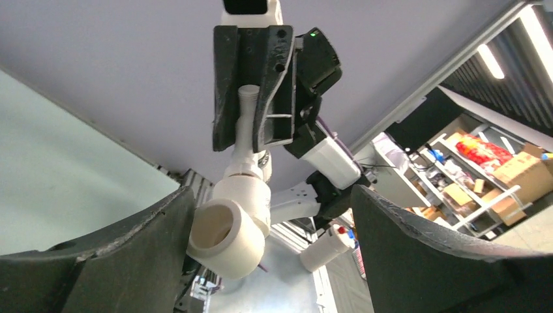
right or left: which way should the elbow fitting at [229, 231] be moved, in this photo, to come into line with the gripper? Right.
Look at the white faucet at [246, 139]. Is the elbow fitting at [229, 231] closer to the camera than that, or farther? Closer.
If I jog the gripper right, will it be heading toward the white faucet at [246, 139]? No.
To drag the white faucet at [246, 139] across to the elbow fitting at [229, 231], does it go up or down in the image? Down.
